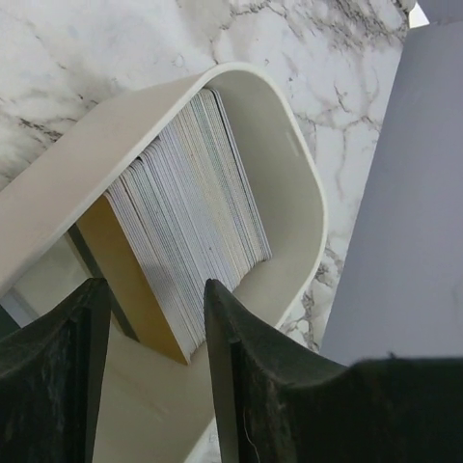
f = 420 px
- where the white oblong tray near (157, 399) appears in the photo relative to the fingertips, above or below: below
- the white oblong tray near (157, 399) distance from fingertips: 6 centimetres
